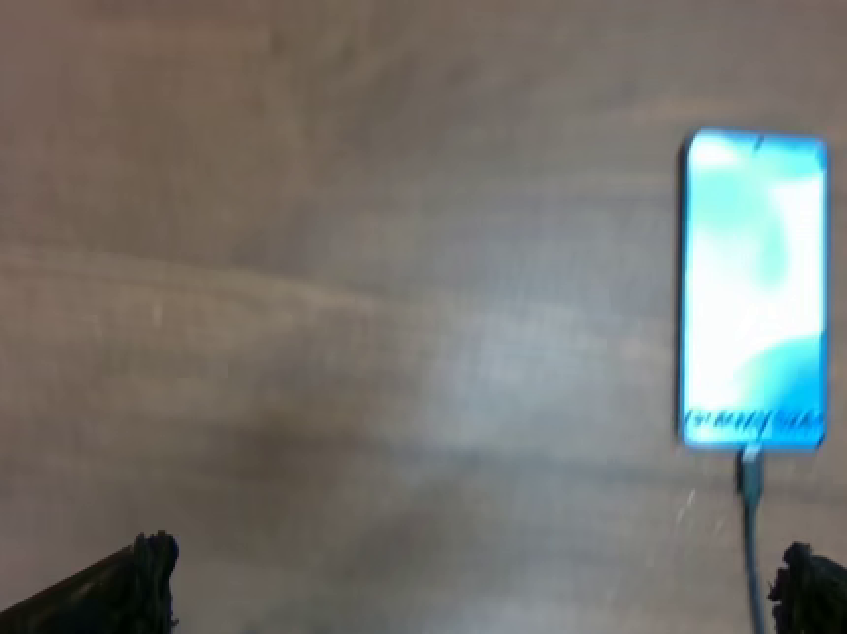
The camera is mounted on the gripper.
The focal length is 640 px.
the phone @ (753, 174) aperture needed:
7.4 cm
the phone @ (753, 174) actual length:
15.8 cm
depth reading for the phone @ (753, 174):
32.2 cm
